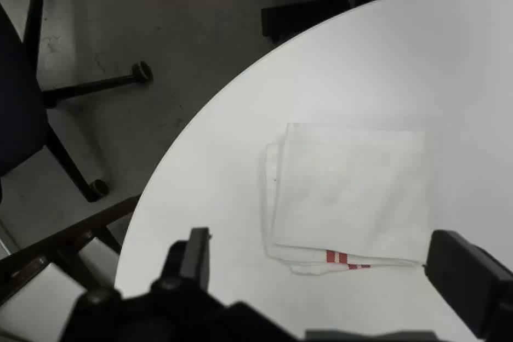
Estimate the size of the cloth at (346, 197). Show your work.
Actual size ≈ 18.3 cm
Edge pixels: (264, 199), (427, 197)
Apparent size = sqrt((427 - 264)^2 + (199 - 197)^2) = 163 px
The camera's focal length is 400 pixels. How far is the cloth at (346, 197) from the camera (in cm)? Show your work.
Distance from the camera = focal length * actual size / apparent size = 400 * 18.3 / 163 = 44.9 cm
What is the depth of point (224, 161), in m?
0.494
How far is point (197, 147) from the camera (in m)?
0.499
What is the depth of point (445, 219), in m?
0.448
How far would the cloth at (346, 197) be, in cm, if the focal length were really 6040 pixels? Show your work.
Distance from the camera = focal length * actual size / apparent size = 6040 * 18.3 / 163 = 678.1 cm
